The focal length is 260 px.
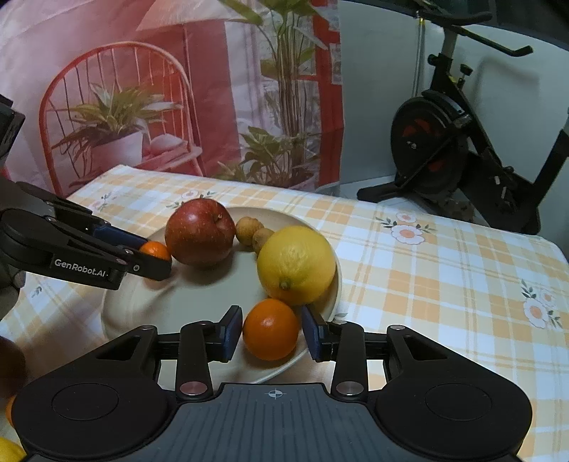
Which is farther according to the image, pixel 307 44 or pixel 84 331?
pixel 307 44

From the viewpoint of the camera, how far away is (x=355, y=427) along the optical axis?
0.145 feet

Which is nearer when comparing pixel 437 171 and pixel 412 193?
pixel 437 171

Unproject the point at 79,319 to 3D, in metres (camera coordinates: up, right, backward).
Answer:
(-0.070, -0.190, -0.205)

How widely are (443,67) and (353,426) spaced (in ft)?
3.941

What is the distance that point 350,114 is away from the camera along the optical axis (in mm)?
1148

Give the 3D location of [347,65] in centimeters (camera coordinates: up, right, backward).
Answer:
(85.5, 35.1, -98.8)

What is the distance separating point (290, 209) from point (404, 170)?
1.108m

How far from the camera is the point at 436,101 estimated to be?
0.805 meters

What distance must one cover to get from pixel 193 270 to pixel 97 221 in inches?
3.99

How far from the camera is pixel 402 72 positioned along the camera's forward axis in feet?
3.422

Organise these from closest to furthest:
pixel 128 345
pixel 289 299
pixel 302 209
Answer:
1. pixel 128 345
2. pixel 289 299
3. pixel 302 209

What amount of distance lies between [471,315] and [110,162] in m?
0.753

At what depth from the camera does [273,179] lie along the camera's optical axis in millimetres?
843

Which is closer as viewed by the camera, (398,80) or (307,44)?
(307,44)

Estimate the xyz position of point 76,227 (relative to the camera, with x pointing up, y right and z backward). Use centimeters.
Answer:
(1.8, -16.8, -18.2)

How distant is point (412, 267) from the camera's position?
0.738ft

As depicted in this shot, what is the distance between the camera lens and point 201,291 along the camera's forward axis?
0.220 metres

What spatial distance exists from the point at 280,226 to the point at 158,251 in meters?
0.117

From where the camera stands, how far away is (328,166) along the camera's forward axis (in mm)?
920

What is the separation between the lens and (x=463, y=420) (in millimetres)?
37

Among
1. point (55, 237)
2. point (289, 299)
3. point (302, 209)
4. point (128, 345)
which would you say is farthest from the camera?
point (302, 209)

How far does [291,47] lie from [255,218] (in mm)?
655
